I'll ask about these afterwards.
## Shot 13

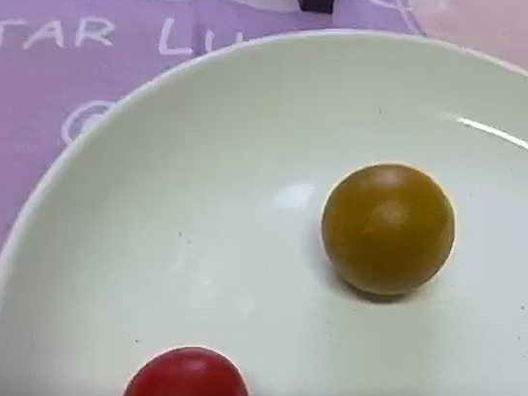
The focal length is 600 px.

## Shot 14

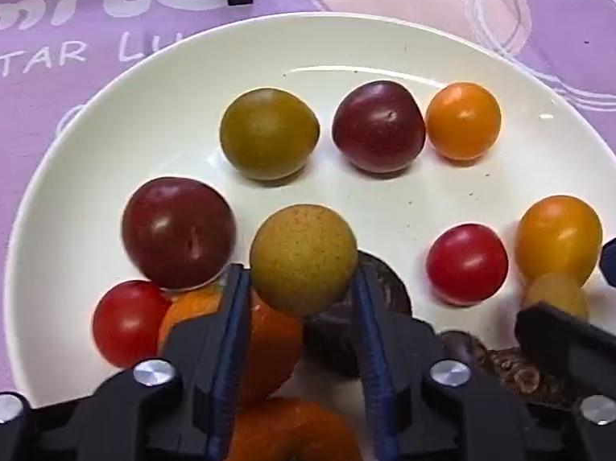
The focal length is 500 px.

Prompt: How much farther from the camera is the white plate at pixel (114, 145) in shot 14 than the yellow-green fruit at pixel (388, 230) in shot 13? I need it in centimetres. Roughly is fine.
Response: 5 cm.

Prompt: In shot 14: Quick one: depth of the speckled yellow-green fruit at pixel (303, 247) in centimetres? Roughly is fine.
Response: Approx. 11 cm.

